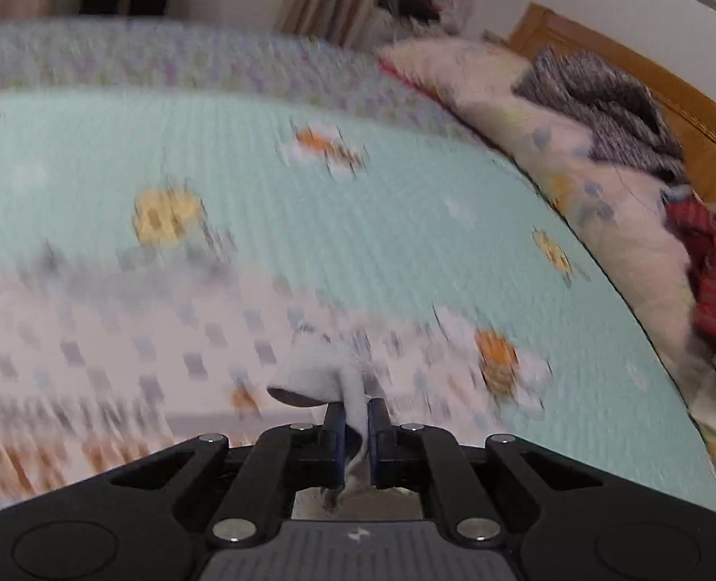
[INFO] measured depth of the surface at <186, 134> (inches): 20
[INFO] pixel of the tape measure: not visible
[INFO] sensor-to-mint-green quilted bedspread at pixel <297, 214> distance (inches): 18
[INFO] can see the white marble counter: no
